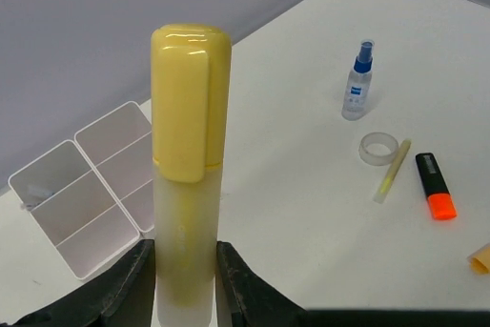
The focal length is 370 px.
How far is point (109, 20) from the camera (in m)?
0.58
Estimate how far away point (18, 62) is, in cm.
53.9
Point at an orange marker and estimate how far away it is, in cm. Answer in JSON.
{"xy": [442, 208], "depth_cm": 47.5}
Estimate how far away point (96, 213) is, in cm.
53.7
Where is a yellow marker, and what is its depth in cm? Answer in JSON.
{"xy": [190, 53], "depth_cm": 9.9}
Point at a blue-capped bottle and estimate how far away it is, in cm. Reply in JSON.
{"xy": [359, 77], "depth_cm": 52.3}
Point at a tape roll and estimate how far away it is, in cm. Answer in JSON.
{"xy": [372, 157], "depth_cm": 53.2}
